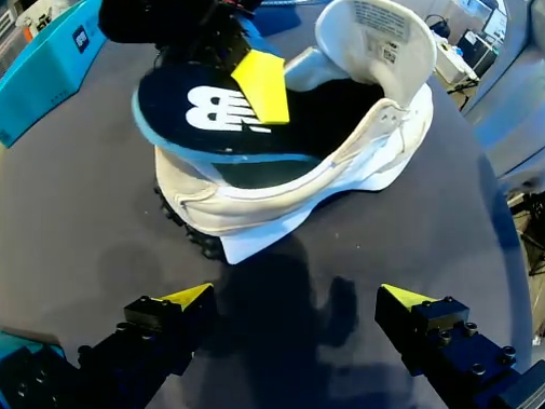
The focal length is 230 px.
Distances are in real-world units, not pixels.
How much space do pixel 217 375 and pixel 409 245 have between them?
0.212 meters

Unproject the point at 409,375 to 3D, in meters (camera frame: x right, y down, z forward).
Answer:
(0.125, 0.167, 0.143)

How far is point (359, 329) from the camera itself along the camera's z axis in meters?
0.164

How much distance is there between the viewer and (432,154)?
0.738ft

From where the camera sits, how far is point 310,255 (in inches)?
7.33

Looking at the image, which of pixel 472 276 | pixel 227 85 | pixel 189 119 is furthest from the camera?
pixel 472 276

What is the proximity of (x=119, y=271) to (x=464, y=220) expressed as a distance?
37.4cm

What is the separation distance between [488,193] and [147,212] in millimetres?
418

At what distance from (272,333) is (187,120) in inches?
6.43

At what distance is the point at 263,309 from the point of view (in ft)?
0.561

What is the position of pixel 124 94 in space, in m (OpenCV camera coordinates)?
(-0.221, -0.156, 0.253)

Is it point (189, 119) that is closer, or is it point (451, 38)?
point (189, 119)

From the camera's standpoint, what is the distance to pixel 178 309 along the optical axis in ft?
0.231

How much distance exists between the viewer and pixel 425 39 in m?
0.066

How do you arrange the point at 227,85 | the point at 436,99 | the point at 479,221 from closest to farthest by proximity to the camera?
the point at 227,85, the point at 479,221, the point at 436,99

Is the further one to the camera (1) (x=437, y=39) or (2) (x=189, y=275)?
(1) (x=437, y=39)

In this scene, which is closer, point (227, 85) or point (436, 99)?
point (227, 85)

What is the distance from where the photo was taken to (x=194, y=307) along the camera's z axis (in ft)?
0.267

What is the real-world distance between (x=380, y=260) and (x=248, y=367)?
14.8 centimetres

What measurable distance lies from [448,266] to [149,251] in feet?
0.968

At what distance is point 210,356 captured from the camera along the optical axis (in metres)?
0.156

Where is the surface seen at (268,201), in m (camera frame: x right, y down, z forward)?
(-0.002, -0.002, 0.114)

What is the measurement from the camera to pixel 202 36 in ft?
0.396
